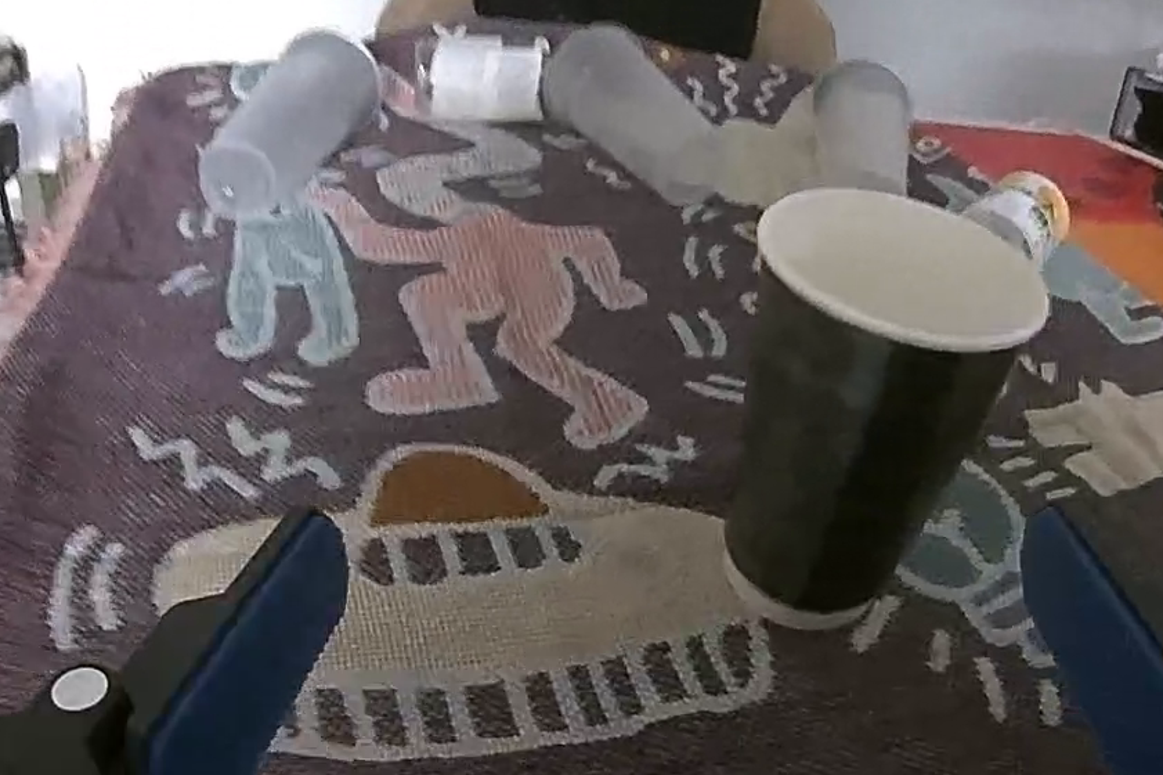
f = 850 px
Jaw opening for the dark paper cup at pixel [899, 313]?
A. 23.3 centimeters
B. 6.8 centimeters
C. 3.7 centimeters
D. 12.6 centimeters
B.
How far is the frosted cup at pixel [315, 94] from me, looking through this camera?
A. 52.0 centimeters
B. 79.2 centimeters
A.
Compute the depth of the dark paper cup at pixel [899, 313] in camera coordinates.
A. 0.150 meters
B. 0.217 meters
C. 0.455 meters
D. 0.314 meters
B.
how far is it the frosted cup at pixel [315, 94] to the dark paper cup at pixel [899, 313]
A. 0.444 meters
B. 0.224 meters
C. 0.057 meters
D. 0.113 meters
A.
